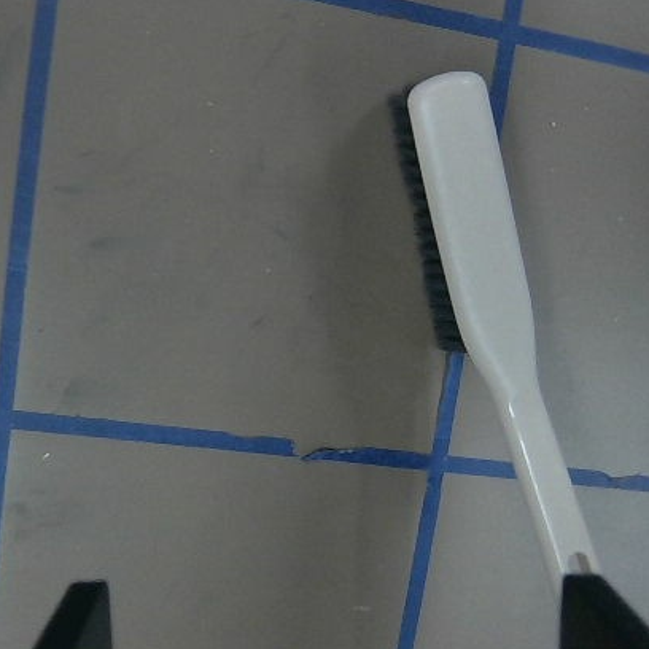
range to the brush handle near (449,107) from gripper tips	25 cm
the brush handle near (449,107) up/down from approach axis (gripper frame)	up 14 cm
